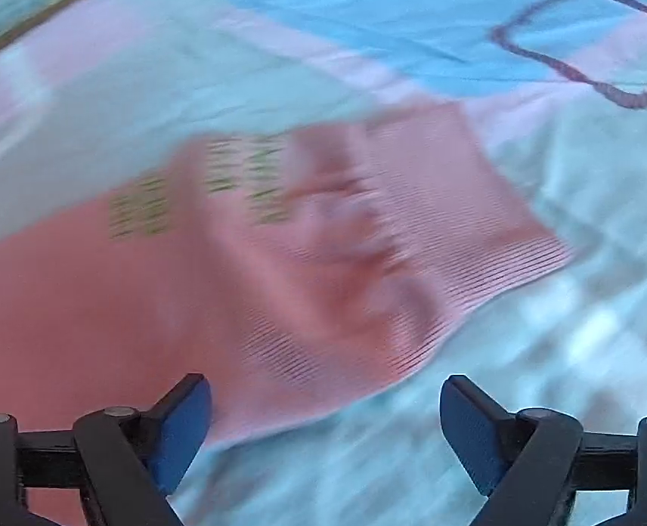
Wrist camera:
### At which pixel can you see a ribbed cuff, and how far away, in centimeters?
column 463, row 219, 21.6 cm

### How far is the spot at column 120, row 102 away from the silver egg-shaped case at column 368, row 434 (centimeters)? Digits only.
Not in frame

